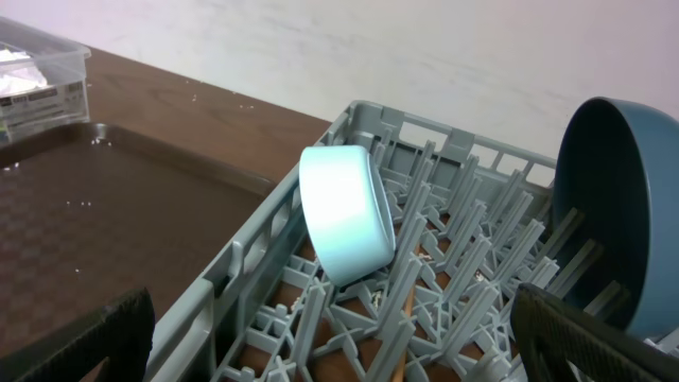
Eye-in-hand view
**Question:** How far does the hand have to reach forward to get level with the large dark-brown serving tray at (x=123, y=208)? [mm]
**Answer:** That'd be 227mm.

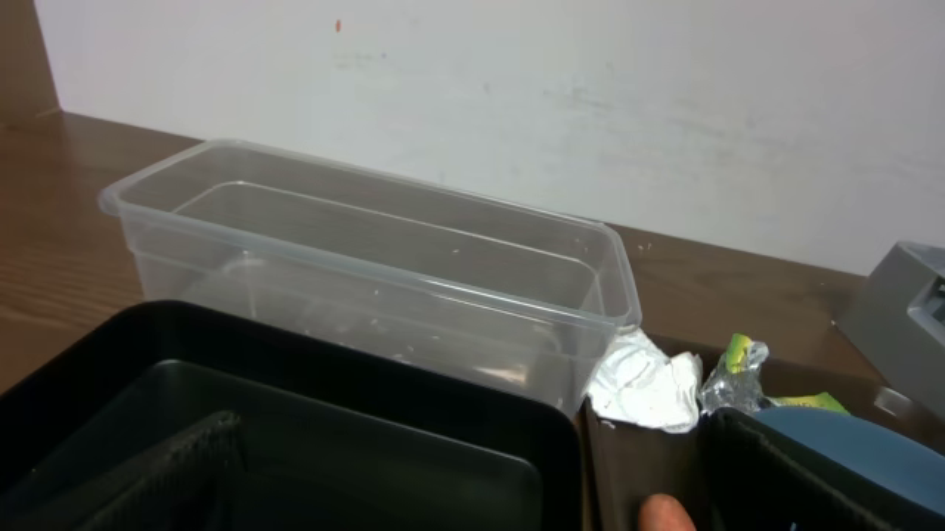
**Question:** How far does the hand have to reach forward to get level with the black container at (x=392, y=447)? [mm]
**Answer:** That'd be 131mm.

